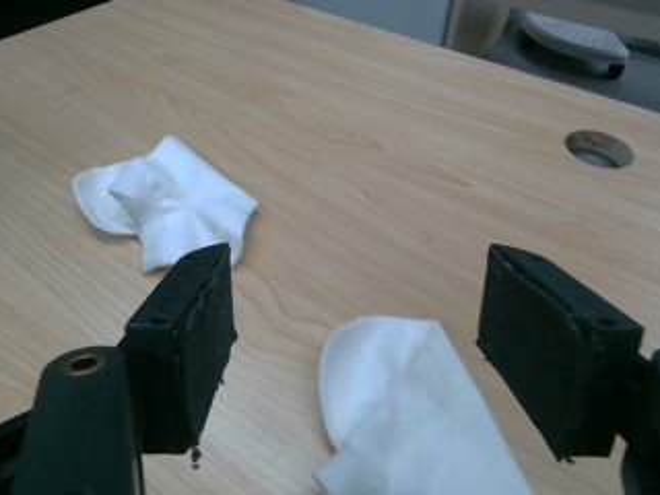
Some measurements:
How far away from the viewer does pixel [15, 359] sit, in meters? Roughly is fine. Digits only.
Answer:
0.22
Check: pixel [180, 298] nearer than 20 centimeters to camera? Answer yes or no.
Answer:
Yes
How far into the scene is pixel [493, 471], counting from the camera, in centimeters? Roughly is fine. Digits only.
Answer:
18
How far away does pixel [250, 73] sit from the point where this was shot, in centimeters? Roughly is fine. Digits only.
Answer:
41
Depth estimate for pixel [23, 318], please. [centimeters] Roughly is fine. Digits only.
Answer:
23
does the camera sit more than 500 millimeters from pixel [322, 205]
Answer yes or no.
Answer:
No
